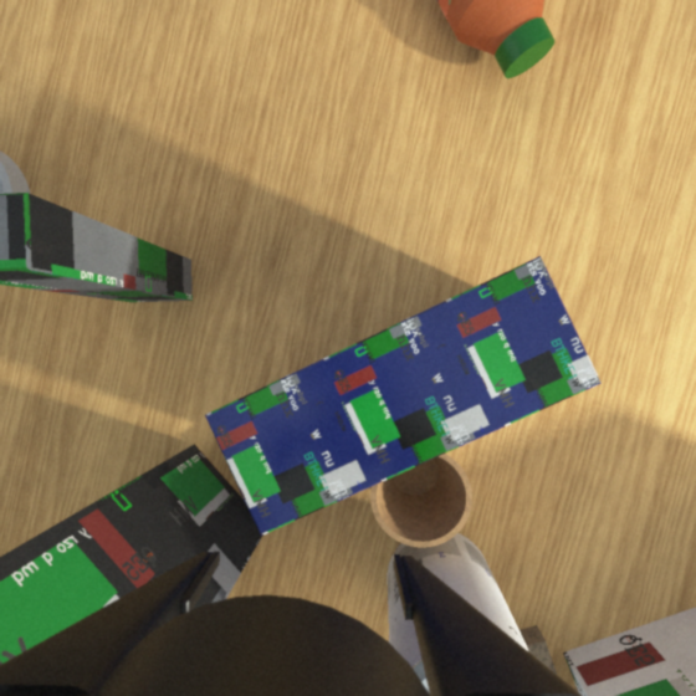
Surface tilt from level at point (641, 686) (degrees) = 90°
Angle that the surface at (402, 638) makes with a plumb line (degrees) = 0°
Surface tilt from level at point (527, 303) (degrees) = 0°
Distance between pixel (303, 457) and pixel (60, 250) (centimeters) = 12.7 cm
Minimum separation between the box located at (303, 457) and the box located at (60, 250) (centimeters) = 7.8 cm
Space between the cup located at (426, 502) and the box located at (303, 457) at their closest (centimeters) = 0.8 cm
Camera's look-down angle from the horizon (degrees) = 86°
